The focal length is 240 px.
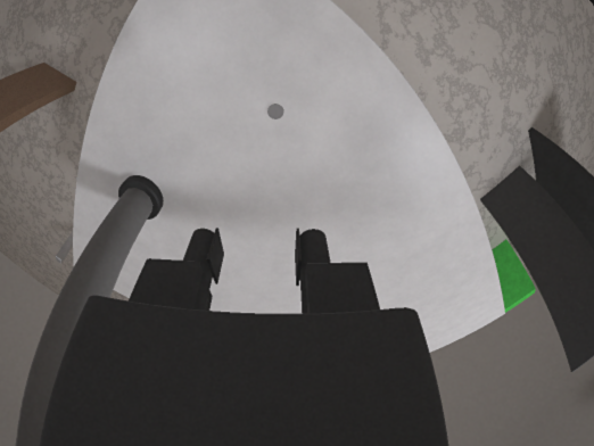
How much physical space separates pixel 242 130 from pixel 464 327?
1257 mm

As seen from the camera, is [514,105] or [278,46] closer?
[278,46]

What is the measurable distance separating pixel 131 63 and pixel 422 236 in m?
0.601

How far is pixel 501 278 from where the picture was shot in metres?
1.607

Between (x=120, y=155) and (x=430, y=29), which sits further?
(x=430, y=29)

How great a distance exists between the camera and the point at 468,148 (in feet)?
3.797

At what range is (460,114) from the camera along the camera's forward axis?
102.3 centimetres

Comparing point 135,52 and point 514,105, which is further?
point 514,105

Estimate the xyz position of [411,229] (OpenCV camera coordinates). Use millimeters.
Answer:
(232, 12, 450)

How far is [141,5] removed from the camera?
17.0cm

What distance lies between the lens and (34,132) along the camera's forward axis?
0.862m

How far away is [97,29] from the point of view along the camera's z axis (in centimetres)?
60.5

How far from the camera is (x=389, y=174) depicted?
0.367 m

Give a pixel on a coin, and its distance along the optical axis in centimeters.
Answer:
(275, 112), 29.6 centimeters

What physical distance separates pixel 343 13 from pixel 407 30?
3.112 ft

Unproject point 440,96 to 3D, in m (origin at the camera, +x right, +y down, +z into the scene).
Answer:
(0.753, -0.646, 0.969)

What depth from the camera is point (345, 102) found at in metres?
0.291

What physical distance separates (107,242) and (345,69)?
38.2 cm
